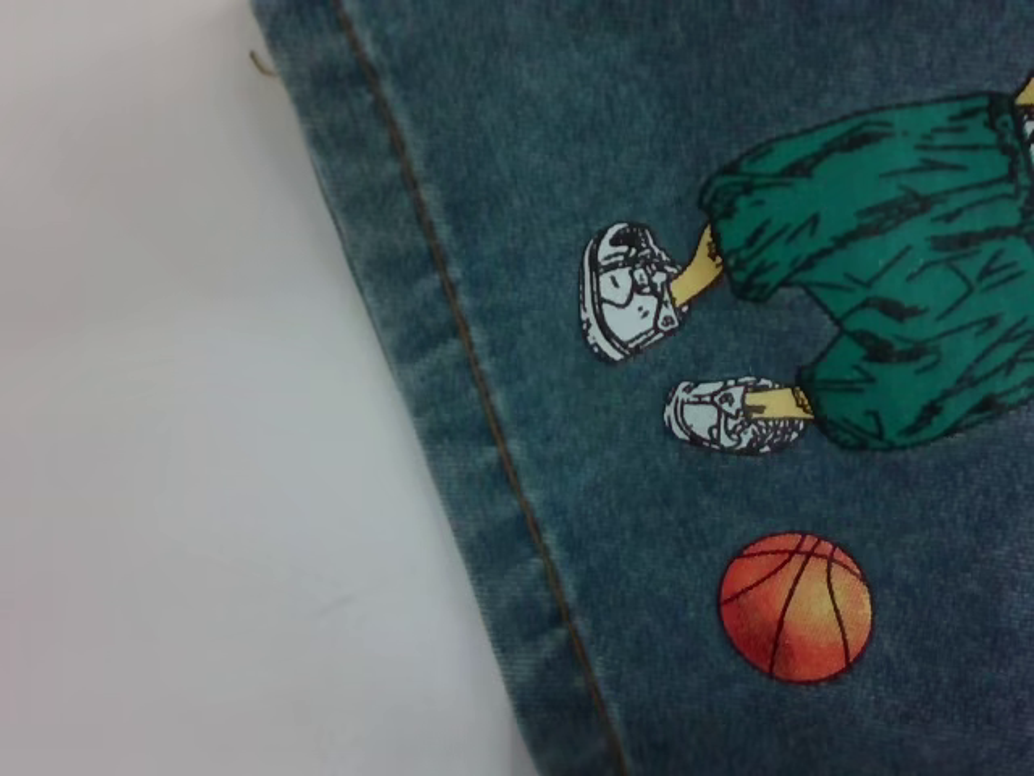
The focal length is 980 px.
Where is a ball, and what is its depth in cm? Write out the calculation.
Position in the image: (795, 605)
Edge pixels: (719, 608), (871, 608)
Apparent size = 871 - 719 = 152 px
Physical size: about 2.7 cm
Distance from the camera = focal length * physical size / apparent size = 980 * 2.7 / 152 = 17.4 cm
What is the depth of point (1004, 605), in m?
0.179
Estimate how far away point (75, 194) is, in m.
0.202
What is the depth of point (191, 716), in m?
0.206
